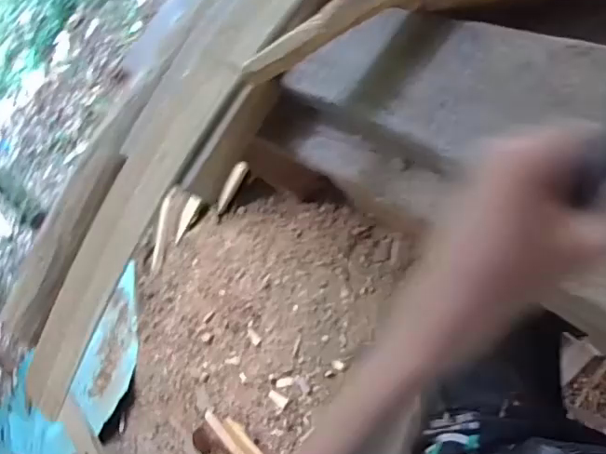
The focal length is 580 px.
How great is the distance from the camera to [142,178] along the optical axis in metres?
0.487

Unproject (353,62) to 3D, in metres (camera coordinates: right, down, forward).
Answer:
(0.036, -0.132, 0.449)

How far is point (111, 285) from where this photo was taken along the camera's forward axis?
18.61 inches

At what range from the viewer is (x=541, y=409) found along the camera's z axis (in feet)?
1.548

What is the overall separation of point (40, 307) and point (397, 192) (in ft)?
1.225

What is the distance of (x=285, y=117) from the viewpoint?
1.627 feet

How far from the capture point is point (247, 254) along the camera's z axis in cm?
149.5

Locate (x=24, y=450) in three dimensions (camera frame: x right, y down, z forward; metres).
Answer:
(-1.313, 0.932, 2.215)

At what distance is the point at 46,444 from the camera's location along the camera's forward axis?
1979 millimetres

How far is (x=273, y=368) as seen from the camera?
1327 mm

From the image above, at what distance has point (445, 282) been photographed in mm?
250

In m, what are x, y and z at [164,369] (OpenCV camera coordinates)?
(-0.398, 0.378, 1.525)

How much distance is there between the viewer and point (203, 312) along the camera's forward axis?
1.512m
